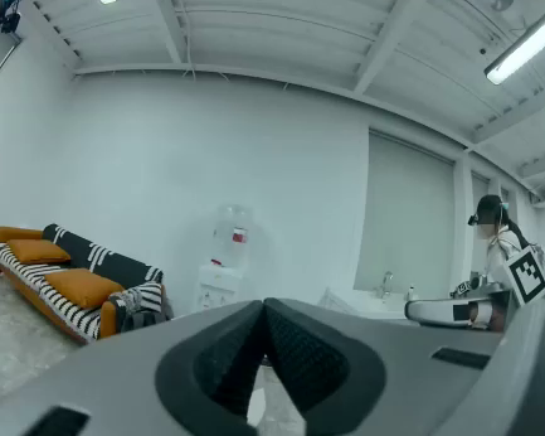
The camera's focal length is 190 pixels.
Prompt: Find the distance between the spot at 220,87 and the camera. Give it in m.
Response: 1.720 m

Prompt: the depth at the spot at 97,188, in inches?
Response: 58.0 in

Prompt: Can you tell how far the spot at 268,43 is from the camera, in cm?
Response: 139.5 cm

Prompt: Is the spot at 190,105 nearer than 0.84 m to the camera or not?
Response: no

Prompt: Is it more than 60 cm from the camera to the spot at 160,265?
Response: yes

